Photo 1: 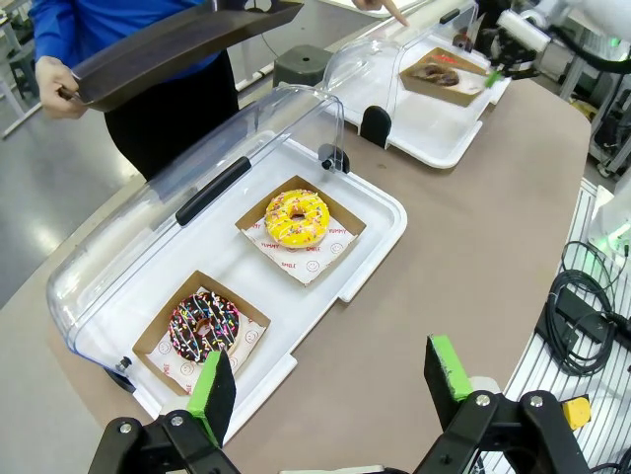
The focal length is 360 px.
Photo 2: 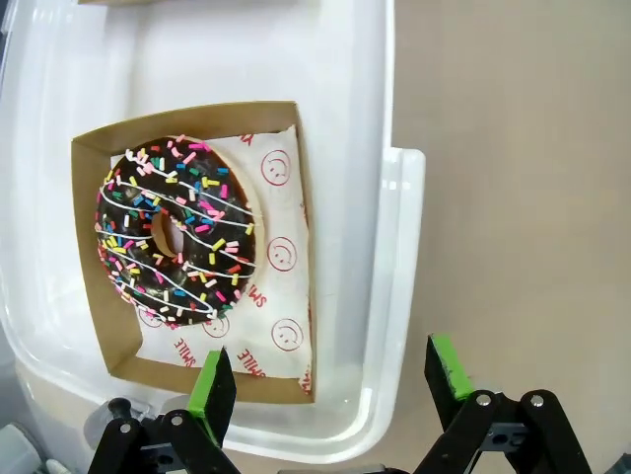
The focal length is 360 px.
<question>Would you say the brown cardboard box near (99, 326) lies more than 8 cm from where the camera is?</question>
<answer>yes</answer>
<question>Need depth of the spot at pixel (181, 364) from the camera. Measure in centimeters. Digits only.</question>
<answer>19.8</answer>
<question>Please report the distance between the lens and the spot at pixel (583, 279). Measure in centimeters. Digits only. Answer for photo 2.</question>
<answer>17.2</answer>
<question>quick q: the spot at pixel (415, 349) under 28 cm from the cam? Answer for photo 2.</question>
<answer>yes</answer>
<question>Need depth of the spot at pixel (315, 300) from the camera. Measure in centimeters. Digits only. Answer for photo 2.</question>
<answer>16.7</answer>
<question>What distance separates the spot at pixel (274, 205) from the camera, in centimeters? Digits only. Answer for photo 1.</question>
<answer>51.5</answer>
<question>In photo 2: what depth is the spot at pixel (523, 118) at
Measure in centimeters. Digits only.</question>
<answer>16.1</answer>
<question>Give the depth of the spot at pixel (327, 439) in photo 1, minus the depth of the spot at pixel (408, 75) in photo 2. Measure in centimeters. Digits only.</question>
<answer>22.6</answer>
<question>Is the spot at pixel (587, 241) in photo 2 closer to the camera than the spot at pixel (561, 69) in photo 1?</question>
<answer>yes</answer>
